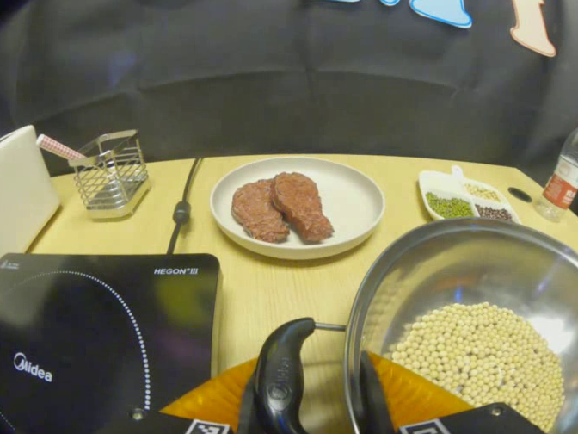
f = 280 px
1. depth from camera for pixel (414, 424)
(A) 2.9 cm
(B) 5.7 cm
(B)
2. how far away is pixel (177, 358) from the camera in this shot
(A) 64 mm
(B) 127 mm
(B)
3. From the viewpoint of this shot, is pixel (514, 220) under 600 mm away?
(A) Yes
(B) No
(A)
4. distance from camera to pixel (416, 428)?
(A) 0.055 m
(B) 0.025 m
(A)
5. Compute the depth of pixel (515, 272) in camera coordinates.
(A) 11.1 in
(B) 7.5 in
(B)
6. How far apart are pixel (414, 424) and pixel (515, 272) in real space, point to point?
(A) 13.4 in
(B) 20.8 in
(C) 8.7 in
(C)
